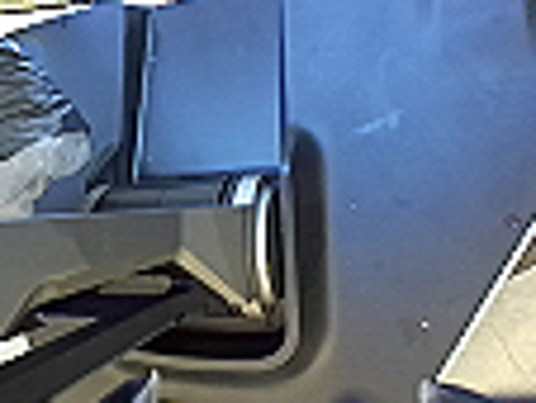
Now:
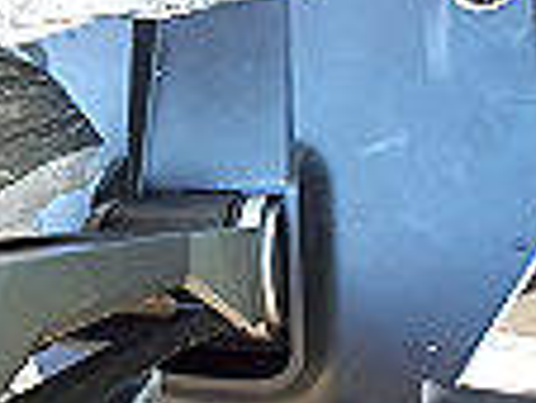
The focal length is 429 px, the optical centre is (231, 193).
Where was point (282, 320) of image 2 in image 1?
[277, 300]
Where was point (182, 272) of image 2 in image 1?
[174, 246]
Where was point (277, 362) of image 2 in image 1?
[272, 343]
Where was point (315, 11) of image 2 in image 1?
out of view
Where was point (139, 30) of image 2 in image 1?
[132, 16]
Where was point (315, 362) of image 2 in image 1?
[310, 342]
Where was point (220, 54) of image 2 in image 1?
[213, 39]
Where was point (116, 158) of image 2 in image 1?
[111, 144]
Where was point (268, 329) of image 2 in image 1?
[262, 309]
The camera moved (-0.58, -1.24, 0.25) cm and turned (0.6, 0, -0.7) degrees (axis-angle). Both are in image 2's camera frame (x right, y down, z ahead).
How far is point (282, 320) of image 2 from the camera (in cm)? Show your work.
In image 1: (277, 300)
Lens distortion: small
Without the rotation = (277, 300) rotated by (-0.6, 0, 0.7) degrees = (276, 305)
Shift in y = 305 - 320 = -15 px
Pixels from centre = 305 - 193 = 112 px
Depth = (focal length × move down - pixels from centre × move ahead) / shift = (429 × (-1.24) - 112 × 0.25) / (-15) = (-531.96 - 28) / (-15) = -559.96 / (-15) = 37.3 cm
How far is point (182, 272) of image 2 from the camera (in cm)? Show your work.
In image 1: (174, 246)
Lens distortion: small
Without the rotation = (174, 246) rotated by (-0.6, 0, 0.7) degrees = (173, 250)
Shift in y = 250 - 272 = -22 px
Pixels from centre = 250 - 193 = 57 px
Depth = (focal length × move down - pixels from centre × move ahead) / shift = (429 × (-1.24) - 57 × 0.25) / (-22) = (-531.96 - 14.25) / (-22) = -546.21 / (-22) = 24.8 cm
